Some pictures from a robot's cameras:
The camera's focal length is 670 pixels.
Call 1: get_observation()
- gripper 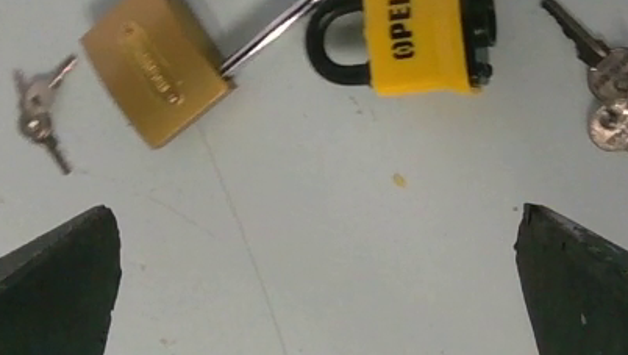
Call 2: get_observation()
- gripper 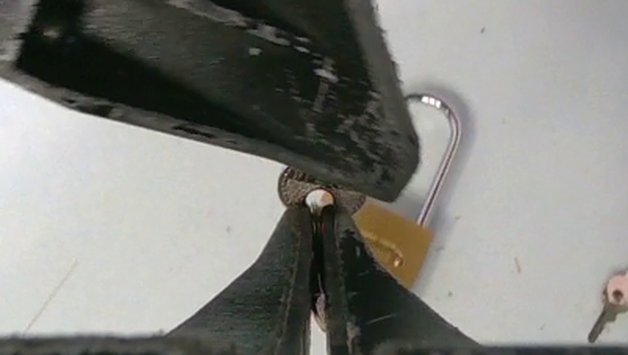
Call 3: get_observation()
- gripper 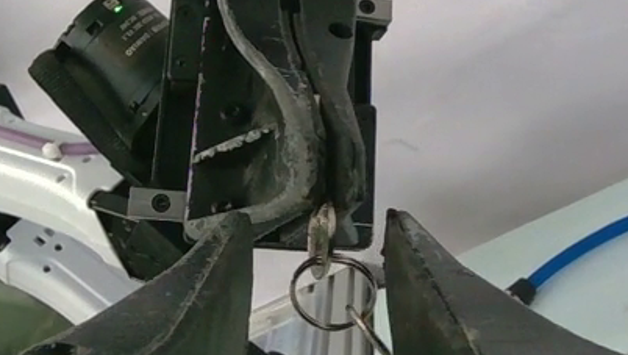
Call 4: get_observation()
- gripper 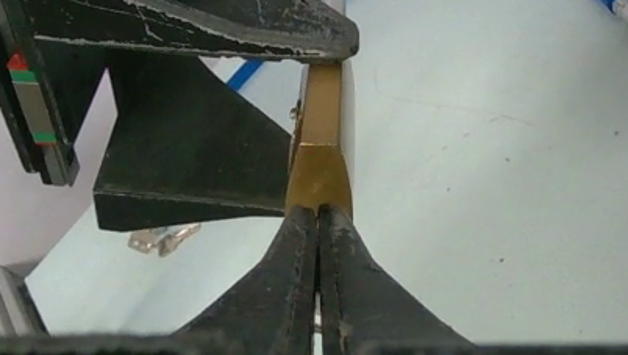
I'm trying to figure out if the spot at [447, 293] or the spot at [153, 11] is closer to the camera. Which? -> spot at [153, 11]
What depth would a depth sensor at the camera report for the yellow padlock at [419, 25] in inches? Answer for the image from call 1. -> 8.5
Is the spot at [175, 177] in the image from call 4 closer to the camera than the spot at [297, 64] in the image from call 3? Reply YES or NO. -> NO
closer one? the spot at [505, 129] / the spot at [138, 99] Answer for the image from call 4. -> spot at [138, 99]
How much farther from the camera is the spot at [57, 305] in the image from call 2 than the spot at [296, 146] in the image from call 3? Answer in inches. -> 7.4
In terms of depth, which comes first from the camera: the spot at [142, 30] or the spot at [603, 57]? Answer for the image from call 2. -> spot at [142, 30]
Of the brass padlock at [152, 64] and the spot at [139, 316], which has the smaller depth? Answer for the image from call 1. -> brass padlock at [152, 64]
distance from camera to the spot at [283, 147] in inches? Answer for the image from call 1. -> 10.6
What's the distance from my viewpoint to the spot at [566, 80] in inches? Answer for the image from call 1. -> 9.0
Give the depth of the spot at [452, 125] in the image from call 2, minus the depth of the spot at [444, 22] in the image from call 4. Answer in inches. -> -5.8
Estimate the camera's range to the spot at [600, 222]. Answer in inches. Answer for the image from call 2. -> 12.9
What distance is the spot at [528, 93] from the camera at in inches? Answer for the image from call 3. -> 28.3
